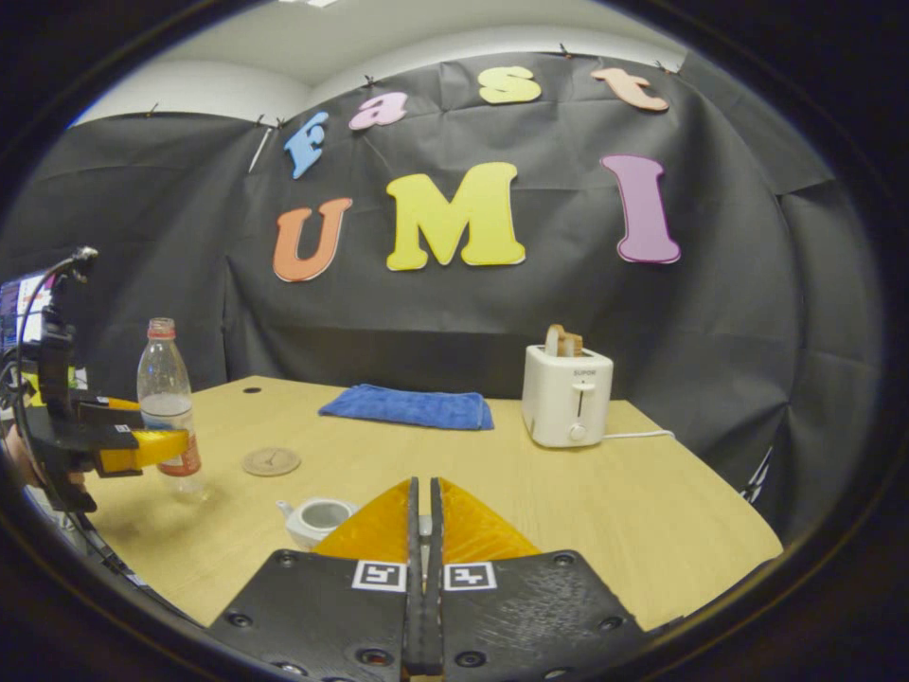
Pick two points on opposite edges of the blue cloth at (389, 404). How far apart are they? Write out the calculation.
Actual span ~ 35.6 cm
Edges: (333, 400), (491, 413)
Span in the image = sqrt((491 - 333)**2 + (413 - 400)**2) = 159 px
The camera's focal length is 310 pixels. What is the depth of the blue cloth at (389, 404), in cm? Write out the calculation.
Distance = focal length * actual span / span in the image = 310 * 35.6 / 159 = 69.4 cm
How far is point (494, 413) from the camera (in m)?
0.67
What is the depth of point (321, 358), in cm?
96.3
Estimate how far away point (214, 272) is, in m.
1.07
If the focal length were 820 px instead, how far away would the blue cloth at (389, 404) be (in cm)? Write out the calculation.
Distance = focal length * actual span / span in the image = 820 * 35.6 / 159 = 183.6 cm
